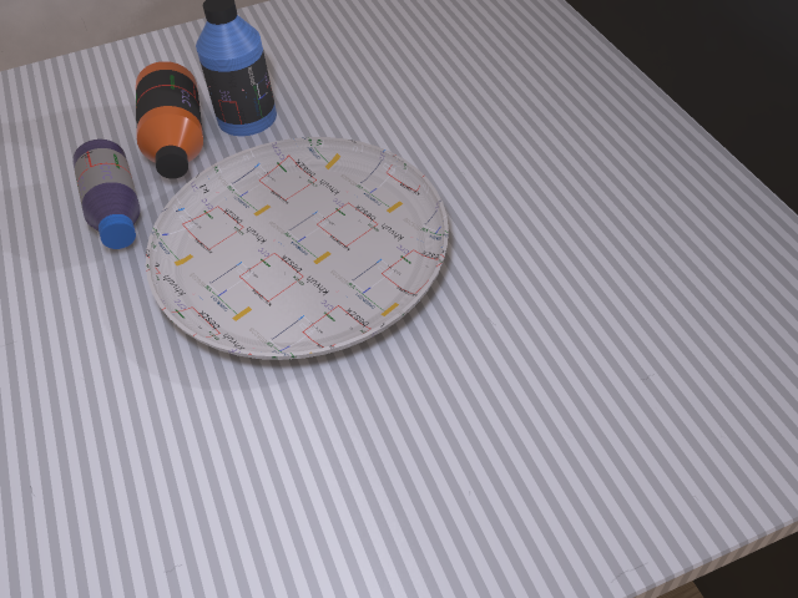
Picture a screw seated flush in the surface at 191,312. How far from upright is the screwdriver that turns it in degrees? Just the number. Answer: 21
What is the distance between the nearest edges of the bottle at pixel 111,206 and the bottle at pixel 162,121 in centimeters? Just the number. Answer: 1.5
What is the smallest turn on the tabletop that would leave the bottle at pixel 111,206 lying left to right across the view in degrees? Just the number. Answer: 68
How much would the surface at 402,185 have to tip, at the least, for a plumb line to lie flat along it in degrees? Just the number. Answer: 64
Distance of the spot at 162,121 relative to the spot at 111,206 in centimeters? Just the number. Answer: 10.3
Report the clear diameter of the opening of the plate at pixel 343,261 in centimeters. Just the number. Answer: 25.8
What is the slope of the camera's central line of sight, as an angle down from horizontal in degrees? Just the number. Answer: 50
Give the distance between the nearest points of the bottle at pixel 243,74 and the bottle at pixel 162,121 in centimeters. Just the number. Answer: 1.2
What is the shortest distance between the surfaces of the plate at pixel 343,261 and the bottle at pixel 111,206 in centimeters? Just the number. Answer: 1.5
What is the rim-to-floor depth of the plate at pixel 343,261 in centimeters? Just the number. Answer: 1.9
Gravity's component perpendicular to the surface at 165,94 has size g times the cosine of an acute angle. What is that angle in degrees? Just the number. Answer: 9
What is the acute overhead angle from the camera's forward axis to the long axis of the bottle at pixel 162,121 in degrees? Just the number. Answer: 9
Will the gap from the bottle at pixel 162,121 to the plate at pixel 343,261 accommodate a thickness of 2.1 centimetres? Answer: no
